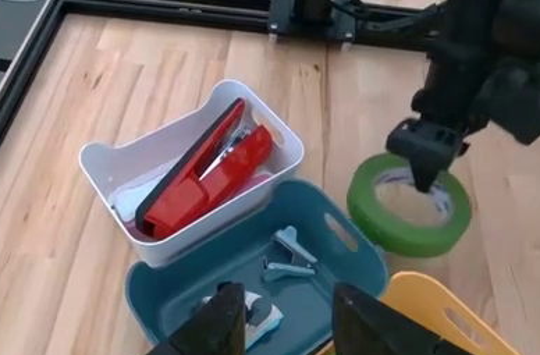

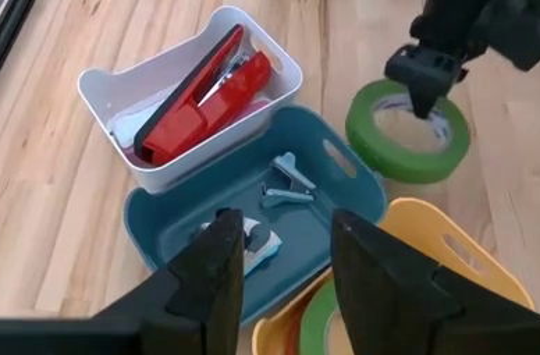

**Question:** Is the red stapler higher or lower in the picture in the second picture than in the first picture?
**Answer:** higher

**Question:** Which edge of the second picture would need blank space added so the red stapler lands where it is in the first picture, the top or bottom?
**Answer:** top

